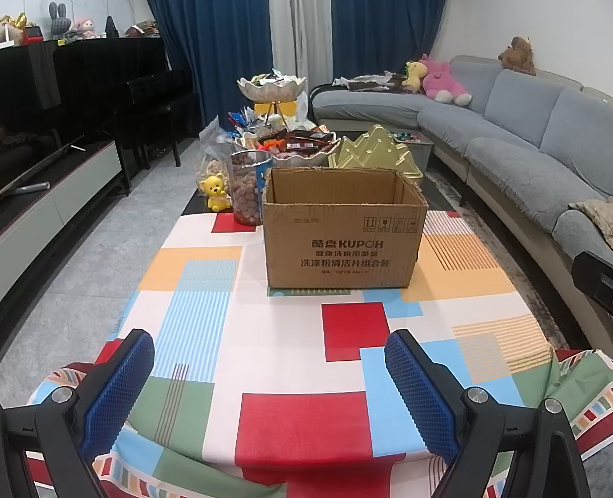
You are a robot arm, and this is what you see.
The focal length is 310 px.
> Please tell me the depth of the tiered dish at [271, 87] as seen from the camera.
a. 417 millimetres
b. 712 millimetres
b.
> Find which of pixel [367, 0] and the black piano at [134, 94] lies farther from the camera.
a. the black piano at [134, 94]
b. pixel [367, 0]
b.
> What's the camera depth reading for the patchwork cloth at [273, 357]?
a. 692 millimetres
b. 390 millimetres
b.
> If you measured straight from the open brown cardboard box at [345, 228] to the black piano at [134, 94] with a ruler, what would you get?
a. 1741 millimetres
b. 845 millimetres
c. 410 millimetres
a.
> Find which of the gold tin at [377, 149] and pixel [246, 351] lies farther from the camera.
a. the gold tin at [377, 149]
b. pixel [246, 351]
a.
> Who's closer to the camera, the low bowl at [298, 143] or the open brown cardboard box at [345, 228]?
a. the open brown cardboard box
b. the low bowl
a.
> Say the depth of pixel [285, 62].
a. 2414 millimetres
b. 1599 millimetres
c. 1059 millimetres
a.
